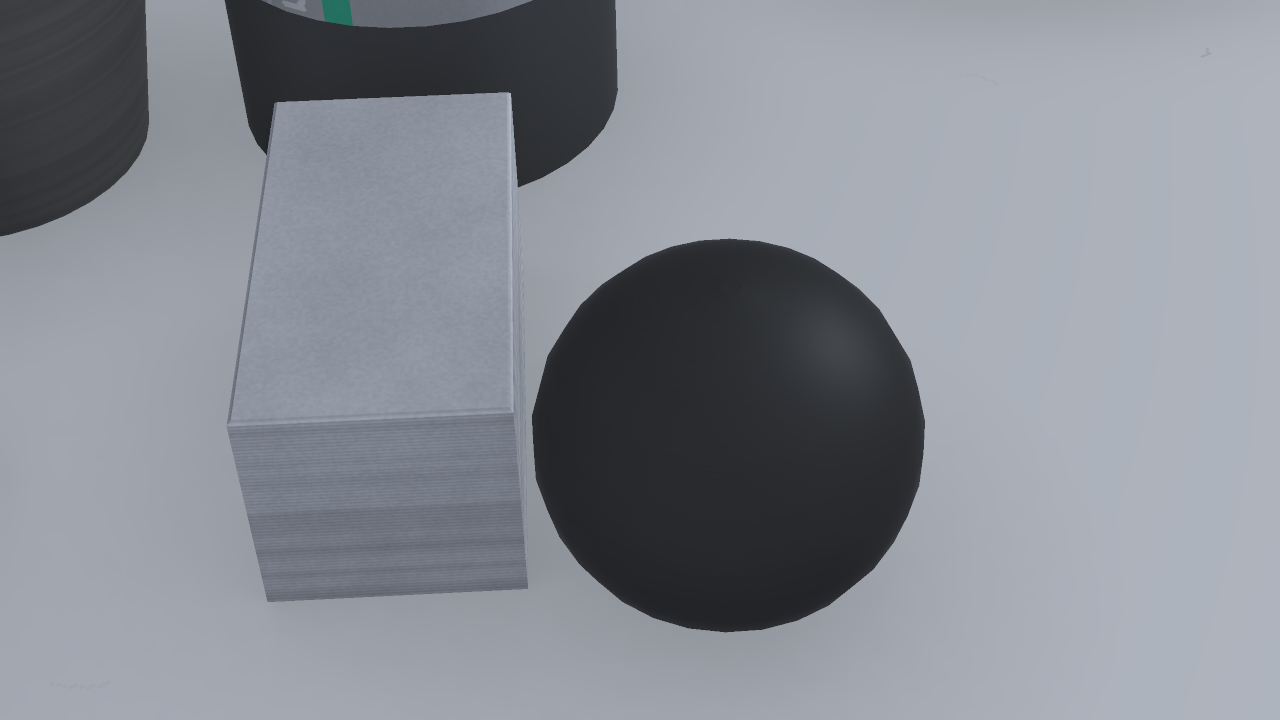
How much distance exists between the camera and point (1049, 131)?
37.3 cm

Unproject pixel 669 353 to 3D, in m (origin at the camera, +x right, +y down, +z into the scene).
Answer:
(0.004, -0.001, 0.248)

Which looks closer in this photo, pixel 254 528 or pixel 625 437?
pixel 625 437

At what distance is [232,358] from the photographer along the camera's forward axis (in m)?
0.328

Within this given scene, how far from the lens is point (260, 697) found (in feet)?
0.902

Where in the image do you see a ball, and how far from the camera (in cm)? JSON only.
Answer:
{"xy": [728, 435], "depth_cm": 24.4}

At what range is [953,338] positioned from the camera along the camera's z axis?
329 mm

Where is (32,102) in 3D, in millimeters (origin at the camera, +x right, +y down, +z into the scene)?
(-108, -46, 333)

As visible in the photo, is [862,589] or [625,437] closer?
[625,437]

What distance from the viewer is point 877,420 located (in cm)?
25.2

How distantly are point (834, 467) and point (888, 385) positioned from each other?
0.051ft

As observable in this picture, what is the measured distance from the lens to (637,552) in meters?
0.252

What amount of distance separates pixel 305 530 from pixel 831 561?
0.078 meters

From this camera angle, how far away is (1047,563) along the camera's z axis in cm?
29.1

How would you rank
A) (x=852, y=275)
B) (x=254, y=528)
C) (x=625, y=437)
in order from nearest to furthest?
(x=625, y=437), (x=254, y=528), (x=852, y=275)

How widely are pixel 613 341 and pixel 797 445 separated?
1.14 inches

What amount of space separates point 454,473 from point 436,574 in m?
0.022

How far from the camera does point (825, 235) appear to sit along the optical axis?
13.78 inches
